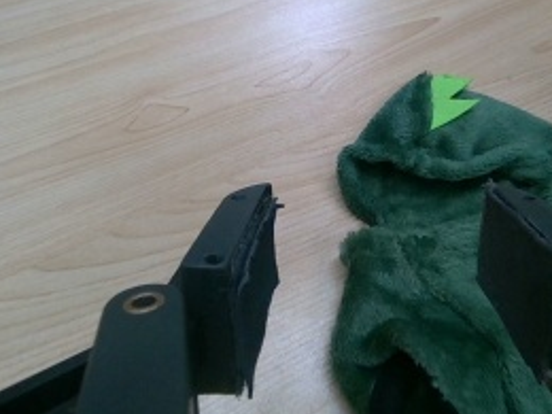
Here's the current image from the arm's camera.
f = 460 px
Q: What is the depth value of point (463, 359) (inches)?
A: 5.4 in
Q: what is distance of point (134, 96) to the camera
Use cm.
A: 24.2 cm
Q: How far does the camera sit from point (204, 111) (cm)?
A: 23.7 cm
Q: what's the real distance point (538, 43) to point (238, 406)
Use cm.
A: 27.2 cm
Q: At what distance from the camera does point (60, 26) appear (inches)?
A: 10.6 in
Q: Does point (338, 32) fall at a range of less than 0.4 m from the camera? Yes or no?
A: yes
